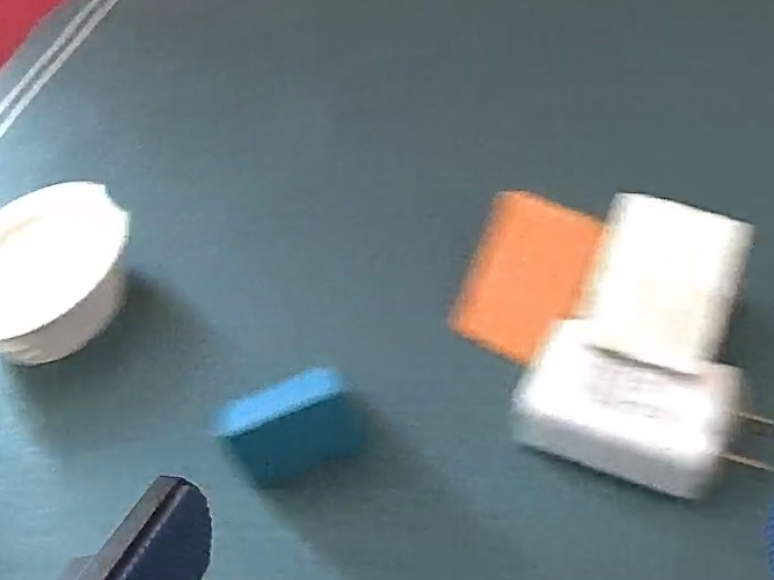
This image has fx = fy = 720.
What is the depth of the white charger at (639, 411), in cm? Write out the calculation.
Physical size ~ 4.7 cm
Endpoints: (524, 375), (730, 440)
Size in the image = sqrt((730 - 524)**2 + (440 - 375)**2) = 216 px
Distance = focal length * physical size / size in the image = 720 * 4.7 / 216 = 15.7 cm
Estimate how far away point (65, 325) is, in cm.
17.9
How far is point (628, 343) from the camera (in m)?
0.16
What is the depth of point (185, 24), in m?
0.33
